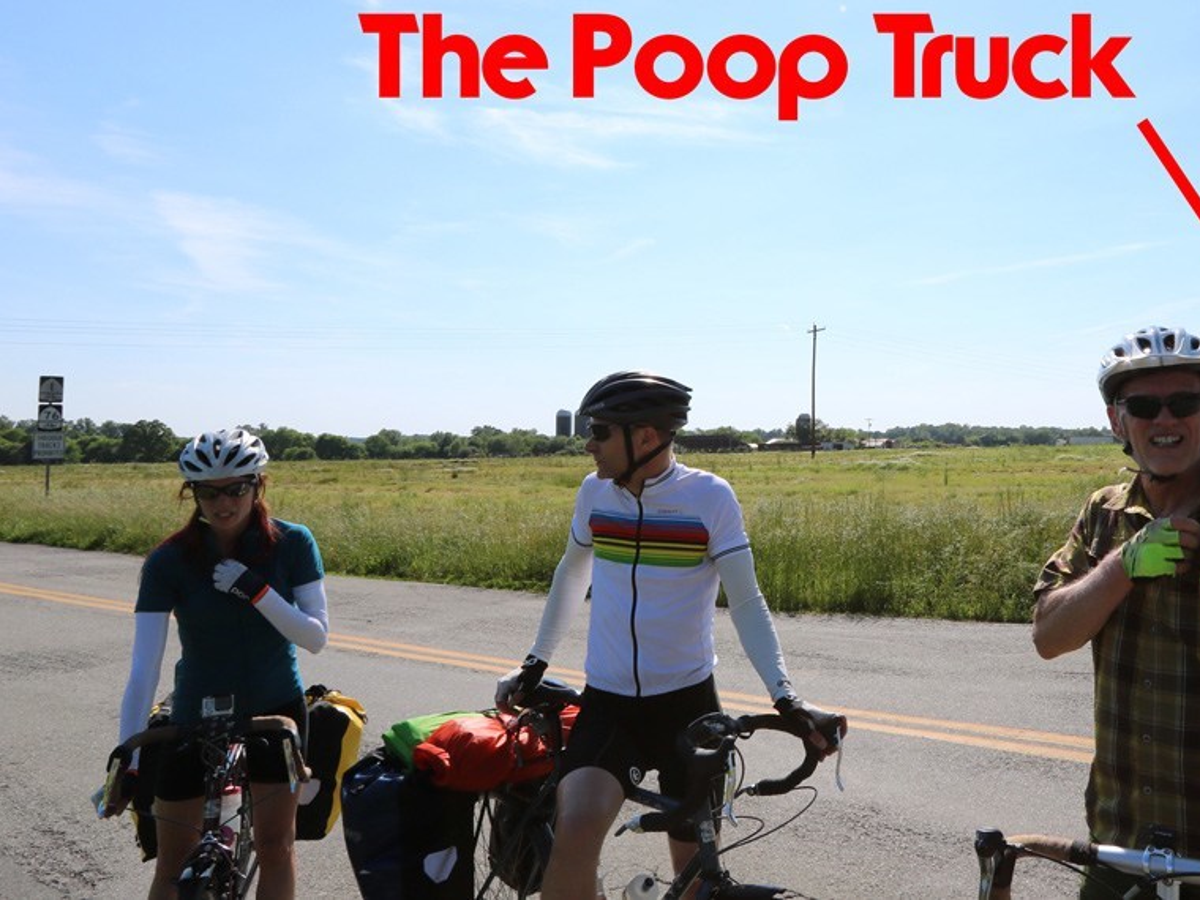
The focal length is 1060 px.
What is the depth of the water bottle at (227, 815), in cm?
321.7
